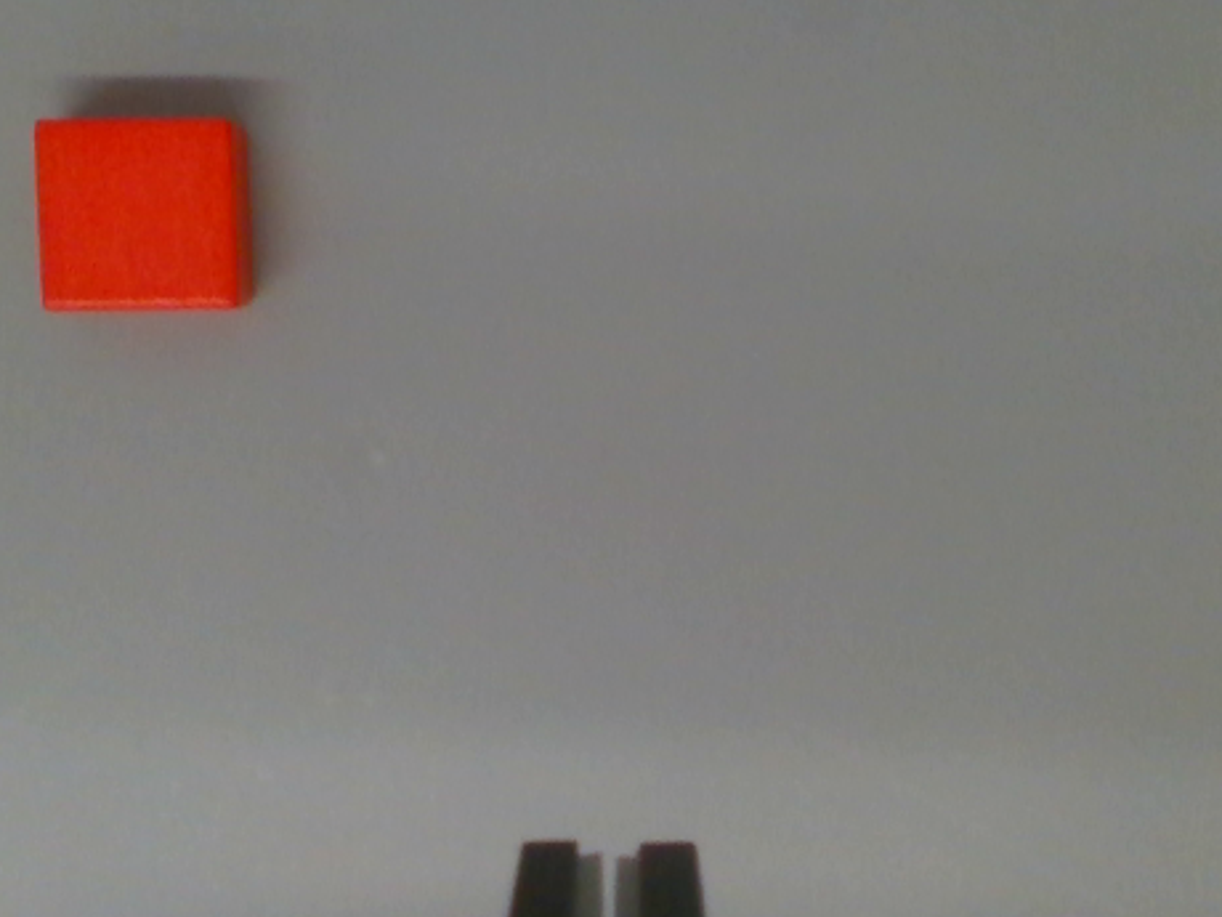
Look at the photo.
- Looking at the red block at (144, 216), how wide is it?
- ~48 millimetres
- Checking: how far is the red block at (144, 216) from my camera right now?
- ~376 millimetres
